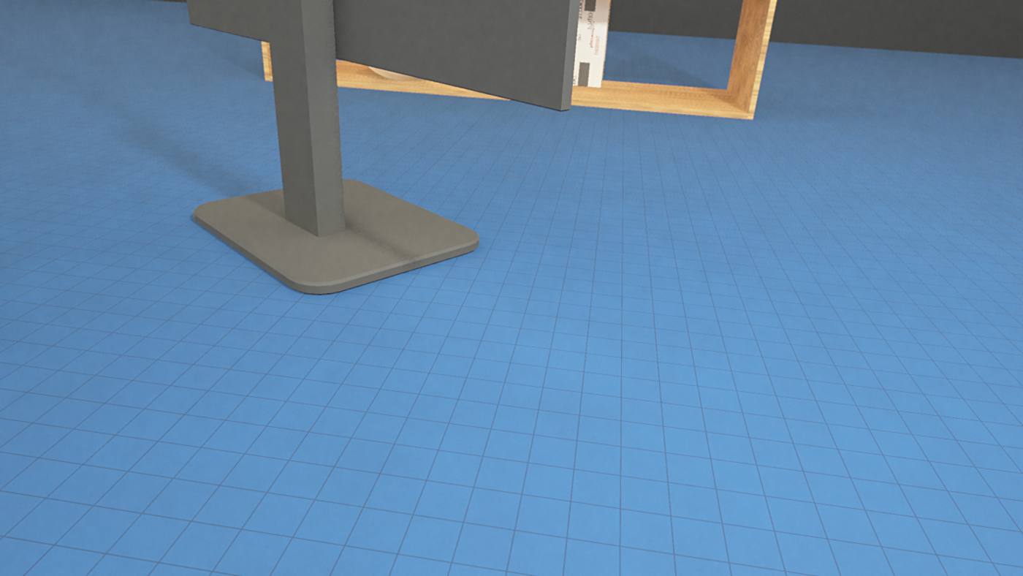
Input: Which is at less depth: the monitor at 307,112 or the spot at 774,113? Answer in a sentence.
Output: The monitor at 307,112 is nearer the lens.
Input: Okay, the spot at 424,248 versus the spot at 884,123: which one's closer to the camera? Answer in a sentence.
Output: I'd say the spot at 424,248.
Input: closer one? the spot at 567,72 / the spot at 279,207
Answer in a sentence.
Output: The spot at 567,72 is in front.
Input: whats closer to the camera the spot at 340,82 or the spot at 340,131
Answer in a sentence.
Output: That's the spot at 340,131.
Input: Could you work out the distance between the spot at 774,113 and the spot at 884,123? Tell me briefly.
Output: Roughly 18.8 cm in a straight line.
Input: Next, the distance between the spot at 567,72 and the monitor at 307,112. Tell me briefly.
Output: Somewhere around 23.9 cm.
